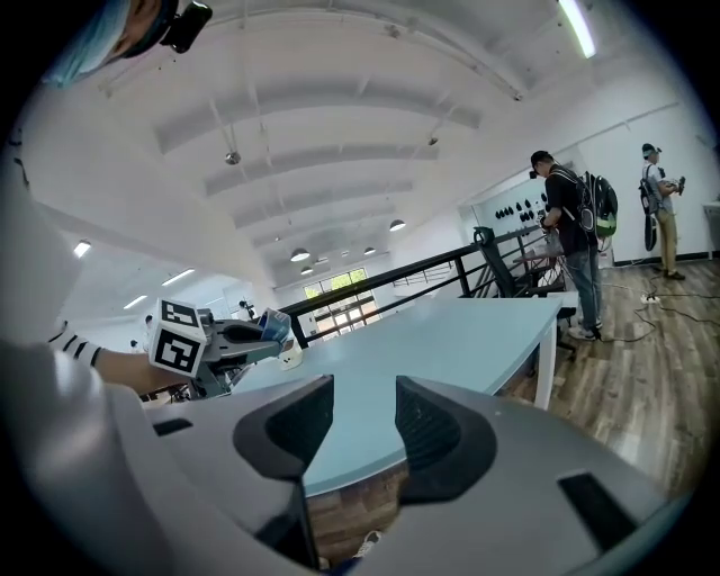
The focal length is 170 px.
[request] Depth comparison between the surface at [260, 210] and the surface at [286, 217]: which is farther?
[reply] the surface at [286, 217]
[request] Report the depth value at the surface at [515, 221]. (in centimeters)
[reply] 402 cm
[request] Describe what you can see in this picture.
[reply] Past the open gripper jaws is a light blue table beside a black railing in a large white room with a wood-look floor, with a second gripper device bearing a black-and-white marker cube on the left and two people in caps standing on the right.
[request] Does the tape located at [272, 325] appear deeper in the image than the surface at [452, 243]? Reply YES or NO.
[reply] NO
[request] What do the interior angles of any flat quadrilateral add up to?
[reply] They add up to 360 degrees.
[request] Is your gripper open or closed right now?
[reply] It's open.
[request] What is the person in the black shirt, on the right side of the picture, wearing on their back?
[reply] A backpack.
